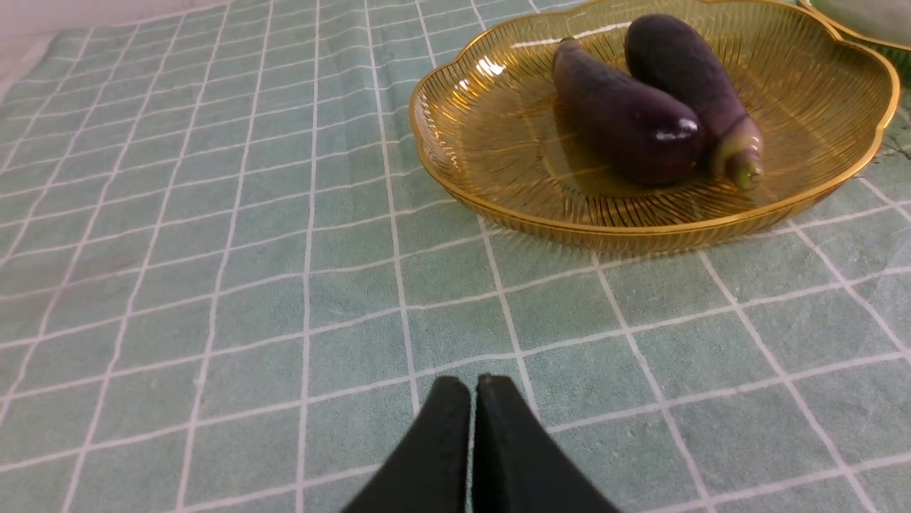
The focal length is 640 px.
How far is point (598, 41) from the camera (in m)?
0.43
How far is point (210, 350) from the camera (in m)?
0.31
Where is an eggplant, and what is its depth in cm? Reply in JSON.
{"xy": [640, 129], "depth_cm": 32.0}
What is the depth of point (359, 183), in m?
0.40
